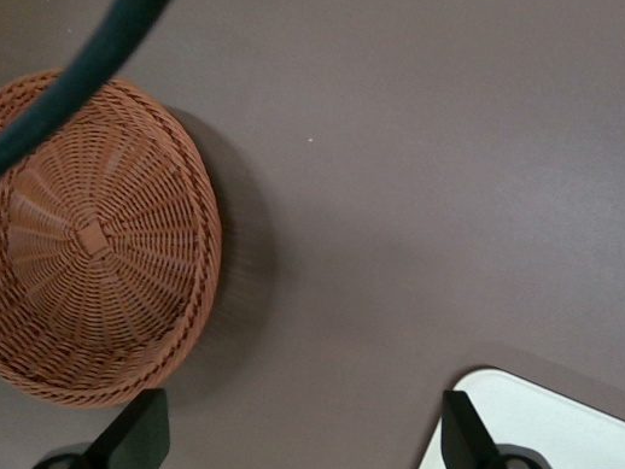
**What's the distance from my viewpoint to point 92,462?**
115 mm.

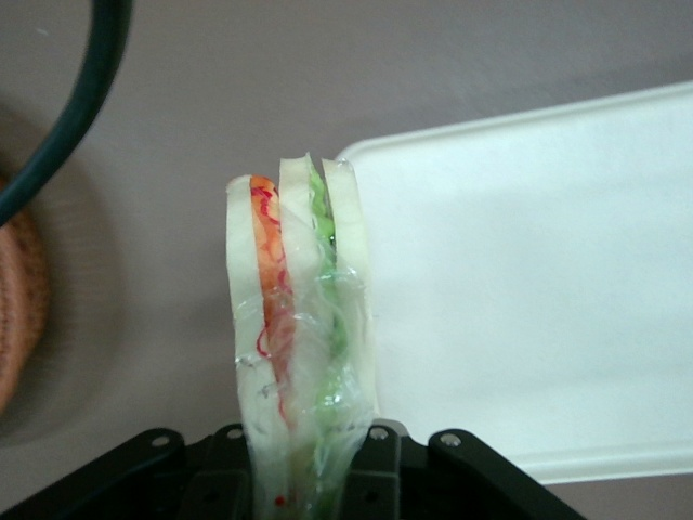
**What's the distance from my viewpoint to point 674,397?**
302 mm.

